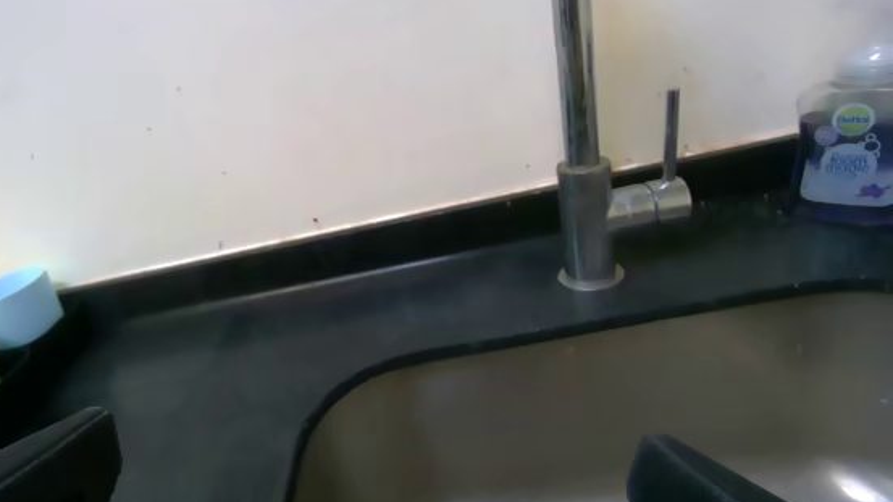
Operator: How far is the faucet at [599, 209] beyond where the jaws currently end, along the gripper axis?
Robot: approximately 262mm
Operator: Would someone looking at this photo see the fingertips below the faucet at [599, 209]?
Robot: yes
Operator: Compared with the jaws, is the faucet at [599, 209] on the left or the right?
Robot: right
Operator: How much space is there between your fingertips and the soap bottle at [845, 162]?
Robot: approximately 426mm
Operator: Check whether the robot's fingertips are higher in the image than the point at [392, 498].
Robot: yes
